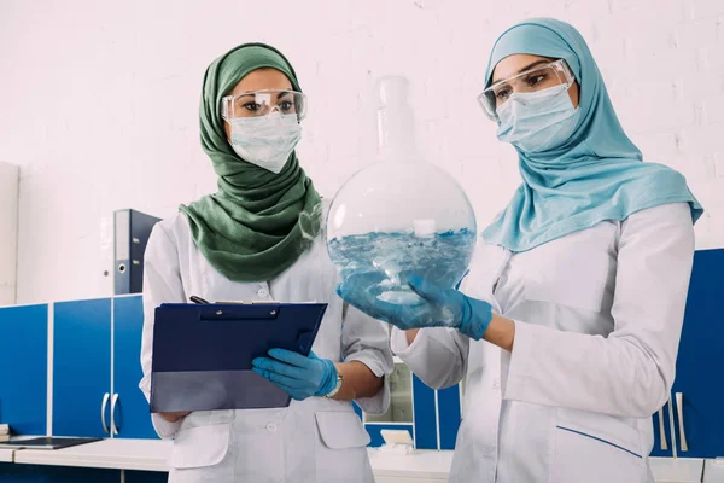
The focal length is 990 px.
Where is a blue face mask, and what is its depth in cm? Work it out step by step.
Pixel: (537, 120)
Edge pixels: (497, 131), (578, 109)
Span in the image = sqrt((578 - 497)^2 + (131 - 109)^2) = 84 px
Actual span: about 14.2 cm
Distance from the camera = focal length * actual span / span in the image = 990 * 14.2 / 84 = 167.4 cm
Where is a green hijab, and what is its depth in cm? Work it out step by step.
Pixel: (250, 191)
Edge pixels: (235, 48), (260, 280)
Span in the image = sqrt((260 - 235)^2 + (280 - 48)^2) = 233 px
Actual span: about 41.7 cm
Distance from the camera = focal length * actual span / span in the image = 990 * 41.7 / 233 = 177.2 cm
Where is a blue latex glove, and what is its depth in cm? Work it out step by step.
Pixel: (422, 312)
Edge pixels: (337, 291), (490, 319)
Span in the image = sqrt((490 - 337)^2 + (319 - 291)^2) = 156 px
Actual span: about 21.6 cm
Distance from the camera = focal length * actual span / span in the image = 990 * 21.6 / 156 = 137.1 cm
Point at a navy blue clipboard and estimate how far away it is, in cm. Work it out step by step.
Pixel: (225, 353)
Edge pixels: (151, 377), (321, 320)
Span in the image = sqrt((321 - 151)^2 + (377 - 320)^2) = 179 px
Actual span: about 26.2 cm
Distance from the camera = focal length * actual span / span in the image = 990 * 26.2 / 179 = 144.9 cm
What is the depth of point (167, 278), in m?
1.720
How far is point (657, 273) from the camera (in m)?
1.461
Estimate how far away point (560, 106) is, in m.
1.671
